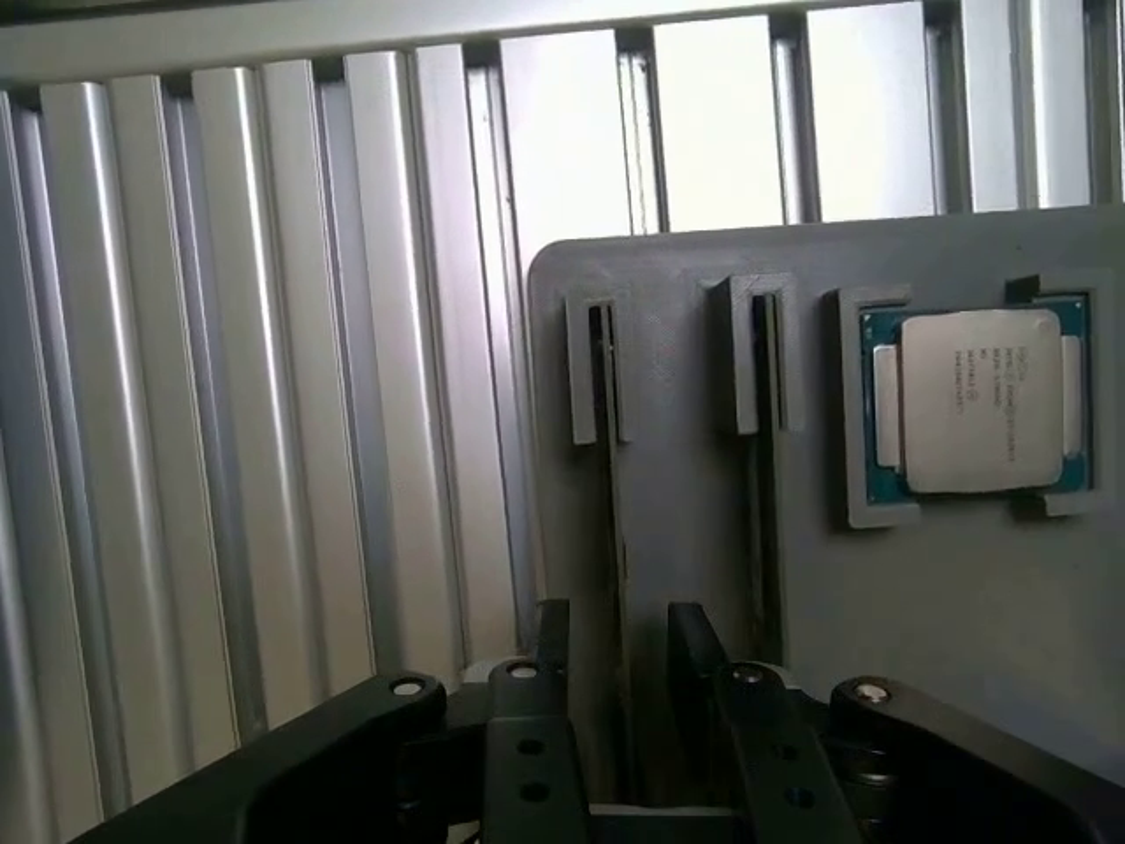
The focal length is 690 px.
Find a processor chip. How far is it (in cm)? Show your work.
Position in the image: (978, 370)
Opposite edges: (979, 311), (984, 490)
Span in the image = √((984 − 979)² + (490 − 311)²) = 179 px
Physical span ≈ 4.2 cm
Distance from the camera = focal length × physical span / span in the image = 690 × 4.2 / 179 = 16.2 cm
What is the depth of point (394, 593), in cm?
18.8
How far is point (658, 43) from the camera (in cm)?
18.0
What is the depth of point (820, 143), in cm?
18.0
